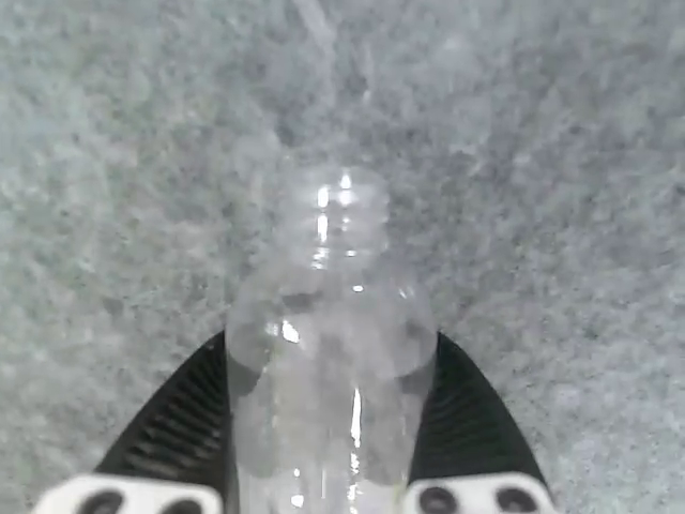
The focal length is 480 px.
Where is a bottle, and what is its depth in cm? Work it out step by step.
Position in the image: (332, 334)
Opposite edges: (226, 339), (436, 339)
Size in the image = 436 - 226 = 210 px
Real size: about 4.9 cm
Distance from the camera = focal length * real size / size in the image = 480 * 4.9 / 210 = 11.2 cm
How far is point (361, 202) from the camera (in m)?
0.103
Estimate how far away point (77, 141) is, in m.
0.102
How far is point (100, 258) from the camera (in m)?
0.111
